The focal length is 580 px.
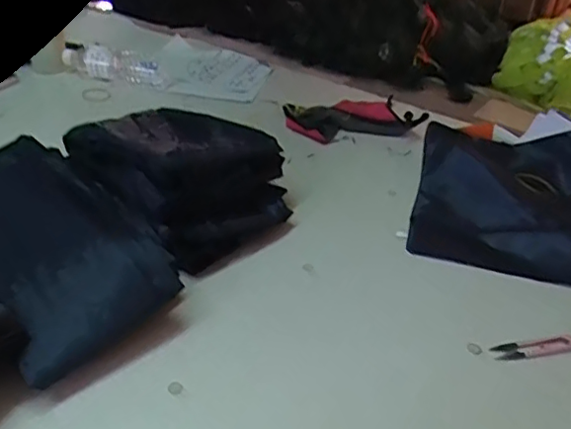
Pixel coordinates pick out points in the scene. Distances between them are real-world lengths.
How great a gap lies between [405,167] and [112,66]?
0.62m

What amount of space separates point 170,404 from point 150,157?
300mm

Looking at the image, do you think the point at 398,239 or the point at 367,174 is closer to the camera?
the point at 398,239

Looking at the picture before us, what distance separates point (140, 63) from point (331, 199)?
0.57 m

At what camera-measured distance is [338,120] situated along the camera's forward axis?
1057mm

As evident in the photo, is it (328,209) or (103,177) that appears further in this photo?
(328,209)

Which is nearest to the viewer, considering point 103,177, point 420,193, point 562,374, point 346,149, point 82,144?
point 562,374

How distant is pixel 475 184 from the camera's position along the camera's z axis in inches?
35.40

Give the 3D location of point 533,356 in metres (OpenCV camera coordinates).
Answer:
(0.277, 0.158, 0.647)

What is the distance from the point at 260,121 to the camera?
3.564 ft

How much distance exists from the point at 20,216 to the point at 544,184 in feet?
2.45

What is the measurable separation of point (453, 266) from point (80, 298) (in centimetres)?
47.4

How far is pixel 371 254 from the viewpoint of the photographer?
0.78m

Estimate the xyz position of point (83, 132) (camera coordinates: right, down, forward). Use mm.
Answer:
(-290, -117, 833)

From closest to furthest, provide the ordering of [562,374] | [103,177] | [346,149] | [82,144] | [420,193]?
[562,374], [103,177], [82,144], [420,193], [346,149]

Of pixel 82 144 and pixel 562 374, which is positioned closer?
pixel 562 374

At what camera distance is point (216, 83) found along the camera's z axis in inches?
48.32

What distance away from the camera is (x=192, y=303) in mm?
674

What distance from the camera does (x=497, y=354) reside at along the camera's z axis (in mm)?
642

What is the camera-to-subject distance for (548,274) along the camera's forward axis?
0.76 m

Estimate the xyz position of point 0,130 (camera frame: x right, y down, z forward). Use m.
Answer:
(-0.491, -0.144, 0.998)

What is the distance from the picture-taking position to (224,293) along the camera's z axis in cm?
70.0

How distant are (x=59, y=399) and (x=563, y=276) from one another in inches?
24.48
